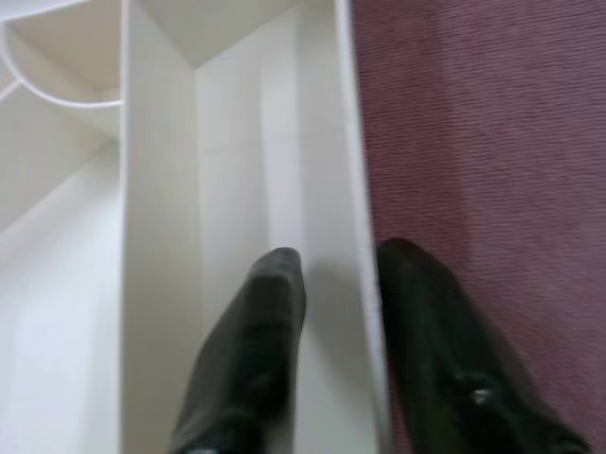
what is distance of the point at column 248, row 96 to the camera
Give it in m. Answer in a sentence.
The point at column 248, row 96 has a depth from the camera of 0.148 meters.

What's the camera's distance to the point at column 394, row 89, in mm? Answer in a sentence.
Looking through the camera, the point at column 394, row 89 is about 126 millimeters away.

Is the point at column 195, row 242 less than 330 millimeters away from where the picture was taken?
Yep.

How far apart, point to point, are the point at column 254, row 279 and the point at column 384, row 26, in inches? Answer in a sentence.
In the real scene, the point at column 254, row 279 and the point at column 384, row 26 are separated by 4.1 inches, point to point.

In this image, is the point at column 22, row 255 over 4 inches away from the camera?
Yep.

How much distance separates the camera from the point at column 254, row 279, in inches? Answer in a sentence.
The camera sees the point at column 254, row 279 at a depth of 3.0 inches.

